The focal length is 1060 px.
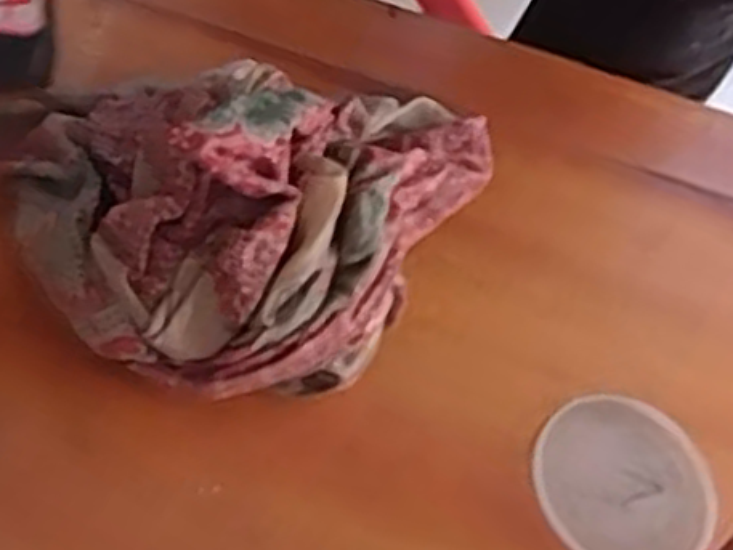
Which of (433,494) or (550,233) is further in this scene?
(550,233)

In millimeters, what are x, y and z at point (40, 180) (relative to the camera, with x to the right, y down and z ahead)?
(-141, -40, 448)

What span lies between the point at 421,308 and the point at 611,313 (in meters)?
0.087

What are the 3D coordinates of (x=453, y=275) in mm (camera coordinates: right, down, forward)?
(36, -2, 508)

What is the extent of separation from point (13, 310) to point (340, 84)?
0.199 metres

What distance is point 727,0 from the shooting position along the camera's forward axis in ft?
1.899

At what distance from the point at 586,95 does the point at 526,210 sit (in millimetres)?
90

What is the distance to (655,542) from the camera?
482mm

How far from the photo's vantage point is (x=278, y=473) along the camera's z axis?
454 millimetres

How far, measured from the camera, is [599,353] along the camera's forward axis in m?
0.510

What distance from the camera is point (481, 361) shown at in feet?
1.624

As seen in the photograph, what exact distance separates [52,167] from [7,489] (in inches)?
5.36

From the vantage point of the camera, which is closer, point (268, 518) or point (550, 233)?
point (268, 518)

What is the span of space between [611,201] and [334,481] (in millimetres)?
201

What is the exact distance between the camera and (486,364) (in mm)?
495

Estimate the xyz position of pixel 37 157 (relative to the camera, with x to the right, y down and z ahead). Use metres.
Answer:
(-0.144, -0.051, 0.451)

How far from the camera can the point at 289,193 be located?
0.383 metres

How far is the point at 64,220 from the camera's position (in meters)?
0.431

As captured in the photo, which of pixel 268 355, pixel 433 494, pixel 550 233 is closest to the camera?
pixel 268 355

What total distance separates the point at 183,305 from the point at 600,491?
191mm

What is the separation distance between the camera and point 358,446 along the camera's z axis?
18.41 inches

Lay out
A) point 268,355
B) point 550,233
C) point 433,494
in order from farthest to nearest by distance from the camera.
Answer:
point 550,233 > point 433,494 > point 268,355
